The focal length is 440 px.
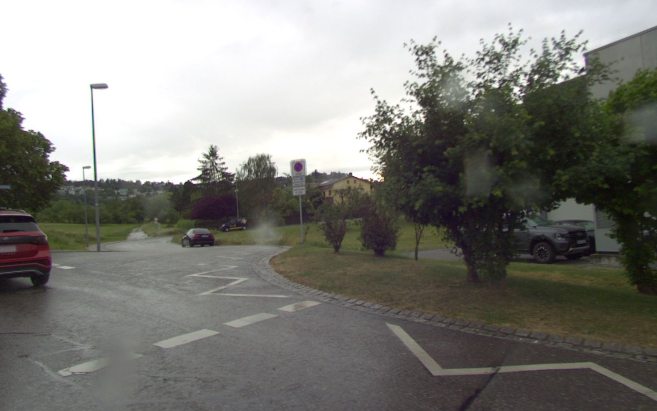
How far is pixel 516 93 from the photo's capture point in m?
5.98

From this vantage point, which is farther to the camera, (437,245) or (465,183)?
(437,245)

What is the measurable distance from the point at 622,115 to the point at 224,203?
66463mm

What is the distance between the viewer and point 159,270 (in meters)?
11.0

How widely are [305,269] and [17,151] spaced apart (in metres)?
19.7

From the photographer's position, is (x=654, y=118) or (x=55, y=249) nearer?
(x=654, y=118)

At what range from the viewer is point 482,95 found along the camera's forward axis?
6.39 m

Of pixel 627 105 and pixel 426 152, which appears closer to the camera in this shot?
pixel 426 152

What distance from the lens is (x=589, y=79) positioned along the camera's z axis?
572 cm

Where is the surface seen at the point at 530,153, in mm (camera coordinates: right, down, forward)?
(2615, -660, 5895)

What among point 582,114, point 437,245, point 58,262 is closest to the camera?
point 582,114

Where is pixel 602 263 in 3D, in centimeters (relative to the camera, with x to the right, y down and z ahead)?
(882, 181, 1477)

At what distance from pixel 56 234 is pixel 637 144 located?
32.1 ft

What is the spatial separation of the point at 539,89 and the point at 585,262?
11.0 metres

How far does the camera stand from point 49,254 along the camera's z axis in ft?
25.5

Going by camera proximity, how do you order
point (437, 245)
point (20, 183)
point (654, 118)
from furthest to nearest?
point (437, 245), point (20, 183), point (654, 118)

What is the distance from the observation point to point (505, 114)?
5442mm

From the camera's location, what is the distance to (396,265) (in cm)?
1035

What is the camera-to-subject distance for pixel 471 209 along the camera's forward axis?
7.20 metres

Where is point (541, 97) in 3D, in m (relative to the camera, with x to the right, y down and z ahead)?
(2.94, -1.45, 6.26)

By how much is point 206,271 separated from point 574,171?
26.6 feet

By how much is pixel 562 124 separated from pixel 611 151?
1.06 m

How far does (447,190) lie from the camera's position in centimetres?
614
